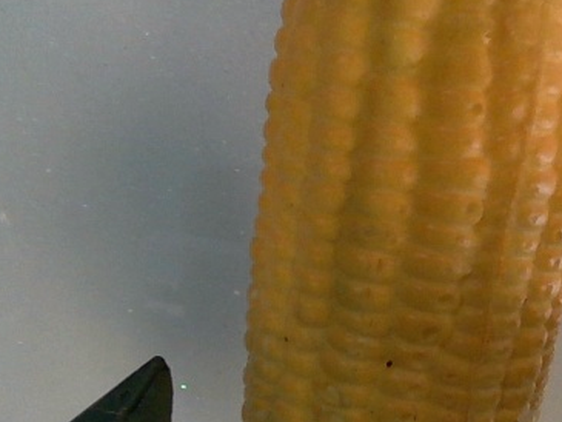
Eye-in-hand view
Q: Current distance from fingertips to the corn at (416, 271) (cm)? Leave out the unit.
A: 3
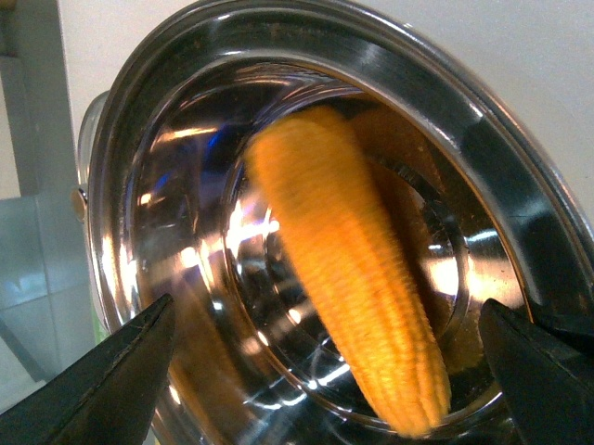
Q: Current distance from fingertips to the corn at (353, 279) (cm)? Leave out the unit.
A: 6
